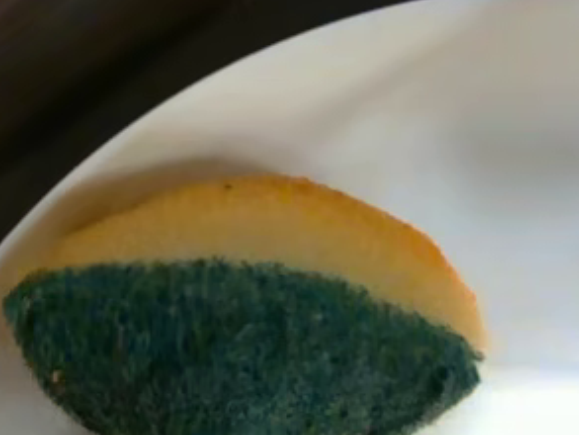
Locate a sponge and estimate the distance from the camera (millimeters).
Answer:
[244, 362], 70 millimeters

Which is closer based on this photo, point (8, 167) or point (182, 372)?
point (182, 372)

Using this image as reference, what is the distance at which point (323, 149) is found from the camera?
0.09 m

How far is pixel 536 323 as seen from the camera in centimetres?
10.2

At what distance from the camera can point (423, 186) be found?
0.09 m

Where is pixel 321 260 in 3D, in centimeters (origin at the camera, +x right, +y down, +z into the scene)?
(0.4, 0.5, 7.7)

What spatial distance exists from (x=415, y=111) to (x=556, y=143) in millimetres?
21

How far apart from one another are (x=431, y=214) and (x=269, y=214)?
2.6 cm

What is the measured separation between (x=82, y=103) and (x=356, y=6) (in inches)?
1.80

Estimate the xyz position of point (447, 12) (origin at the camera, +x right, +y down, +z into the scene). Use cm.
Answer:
(2.0, -2.6, 8.5)

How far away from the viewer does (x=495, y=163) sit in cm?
9.4

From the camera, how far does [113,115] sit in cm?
10.0

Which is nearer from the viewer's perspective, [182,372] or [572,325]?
[182,372]

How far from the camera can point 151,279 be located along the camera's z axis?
72mm

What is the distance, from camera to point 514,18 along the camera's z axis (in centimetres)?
8.6

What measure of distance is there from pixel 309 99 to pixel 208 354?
0.119 feet

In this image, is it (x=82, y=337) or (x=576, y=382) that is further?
(x=576, y=382)

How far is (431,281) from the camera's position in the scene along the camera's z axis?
0.273ft
